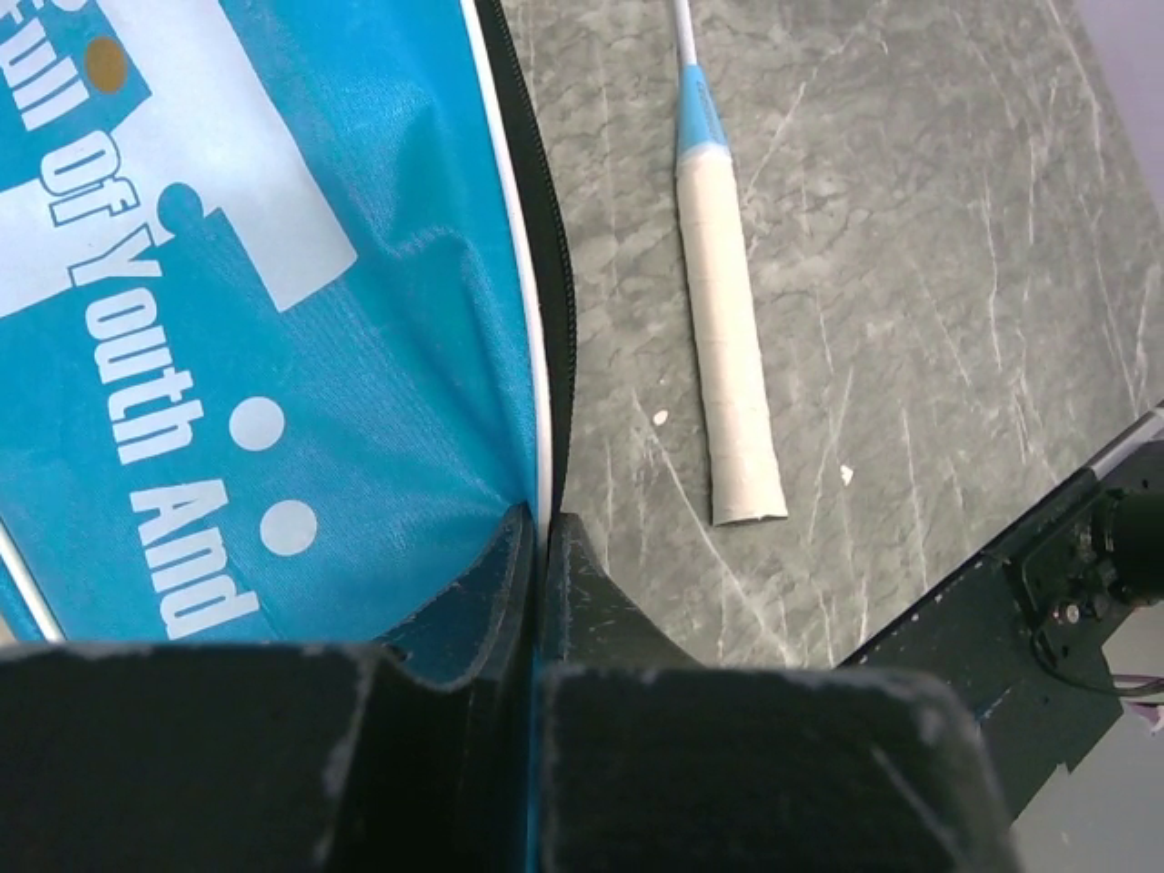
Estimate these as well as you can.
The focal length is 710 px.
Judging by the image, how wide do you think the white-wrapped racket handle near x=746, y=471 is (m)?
That'd be about 0.026 meters.
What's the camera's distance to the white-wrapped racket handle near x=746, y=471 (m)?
I'd estimate 0.281 meters.
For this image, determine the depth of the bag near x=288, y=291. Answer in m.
I'd say 0.162 meters.
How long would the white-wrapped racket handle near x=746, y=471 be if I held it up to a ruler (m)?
around 0.160 meters
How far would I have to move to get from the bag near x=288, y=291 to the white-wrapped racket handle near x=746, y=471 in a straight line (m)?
Looks like 0.184 meters.
